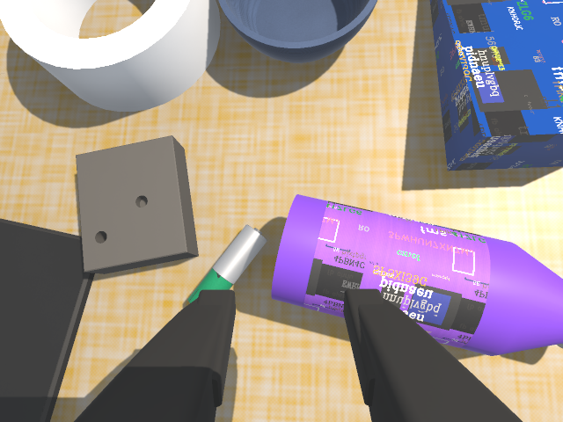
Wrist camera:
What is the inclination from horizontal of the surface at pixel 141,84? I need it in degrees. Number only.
90
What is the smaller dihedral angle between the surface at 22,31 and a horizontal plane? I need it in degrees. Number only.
0
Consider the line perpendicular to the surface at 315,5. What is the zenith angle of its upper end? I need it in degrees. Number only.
0
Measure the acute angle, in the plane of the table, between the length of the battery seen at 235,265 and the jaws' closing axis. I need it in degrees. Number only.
52
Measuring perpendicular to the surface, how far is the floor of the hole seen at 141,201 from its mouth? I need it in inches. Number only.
0.2
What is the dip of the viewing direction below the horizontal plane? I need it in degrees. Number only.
77
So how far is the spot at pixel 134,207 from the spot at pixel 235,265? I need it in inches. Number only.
2.4
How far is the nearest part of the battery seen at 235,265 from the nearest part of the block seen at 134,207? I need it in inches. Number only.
0.5
